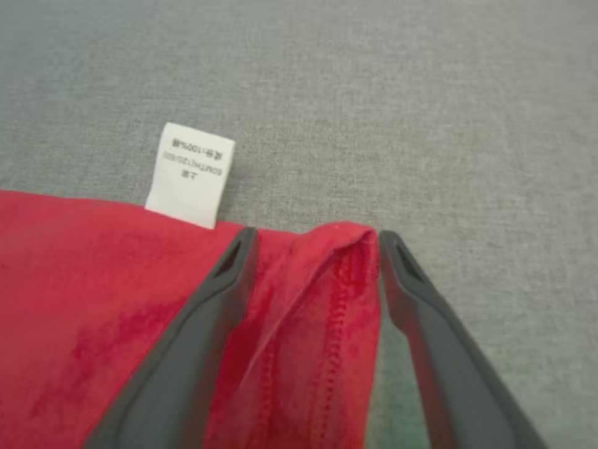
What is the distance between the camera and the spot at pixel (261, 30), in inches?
6.5 inches

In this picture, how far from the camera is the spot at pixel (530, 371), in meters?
0.086 meters

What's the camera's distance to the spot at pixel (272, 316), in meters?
0.097 meters

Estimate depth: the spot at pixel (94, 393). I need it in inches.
3.7 inches

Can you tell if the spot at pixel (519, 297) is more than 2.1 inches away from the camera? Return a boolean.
true

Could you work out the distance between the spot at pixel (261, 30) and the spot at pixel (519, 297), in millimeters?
175 millimeters

